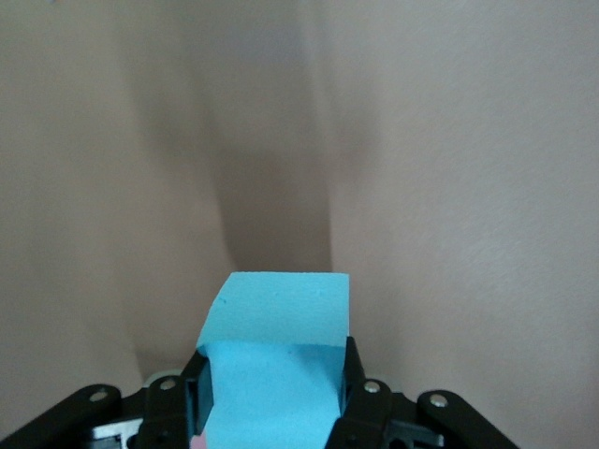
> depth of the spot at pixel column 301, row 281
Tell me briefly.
About 162 mm.
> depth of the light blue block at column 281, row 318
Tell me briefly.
About 139 mm.
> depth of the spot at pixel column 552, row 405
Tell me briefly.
About 233 mm.
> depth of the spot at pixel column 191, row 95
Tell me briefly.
About 220 mm.
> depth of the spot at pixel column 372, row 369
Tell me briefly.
About 252 mm.
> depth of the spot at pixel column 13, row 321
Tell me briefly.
About 315 mm.
